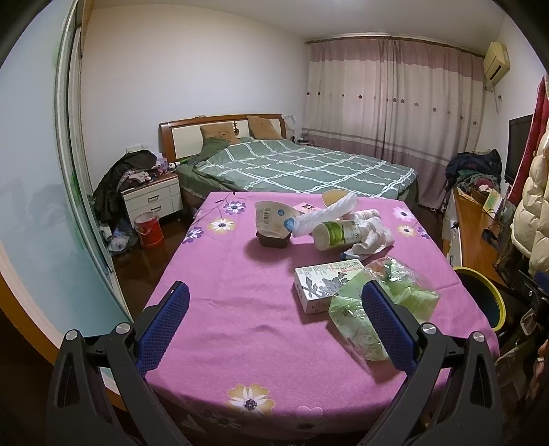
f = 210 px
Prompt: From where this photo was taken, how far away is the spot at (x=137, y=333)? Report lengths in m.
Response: About 0.063 m.

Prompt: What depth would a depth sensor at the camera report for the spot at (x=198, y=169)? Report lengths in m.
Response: About 1.782 m.

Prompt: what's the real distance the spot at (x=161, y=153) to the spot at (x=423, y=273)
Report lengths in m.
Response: About 2.432 m.

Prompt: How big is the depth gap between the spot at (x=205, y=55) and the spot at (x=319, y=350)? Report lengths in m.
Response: About 1.614 m.

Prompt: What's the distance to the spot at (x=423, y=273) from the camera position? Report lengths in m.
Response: About 0.344 m.

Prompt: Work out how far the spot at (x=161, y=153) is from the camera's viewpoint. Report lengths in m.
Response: About 2.003 m.

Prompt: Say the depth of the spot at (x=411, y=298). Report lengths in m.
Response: About 0.225 m.

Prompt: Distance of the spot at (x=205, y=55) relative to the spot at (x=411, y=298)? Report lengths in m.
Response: About 2.882 m.

